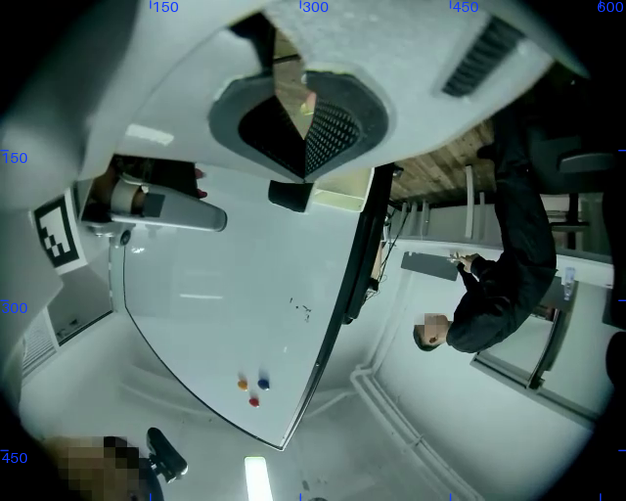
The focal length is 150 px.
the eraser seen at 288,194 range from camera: 17.4 centimetres
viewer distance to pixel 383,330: 196.6 centimetres
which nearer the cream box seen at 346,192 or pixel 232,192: the cream box seen at 346,192
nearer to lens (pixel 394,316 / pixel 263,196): pixel 263,196
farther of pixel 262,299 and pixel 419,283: pixel 419,283
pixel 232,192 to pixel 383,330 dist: 249.6 centimetres
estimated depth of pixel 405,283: 186.9 centimetres
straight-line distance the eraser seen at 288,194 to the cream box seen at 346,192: 7.8 centimetres
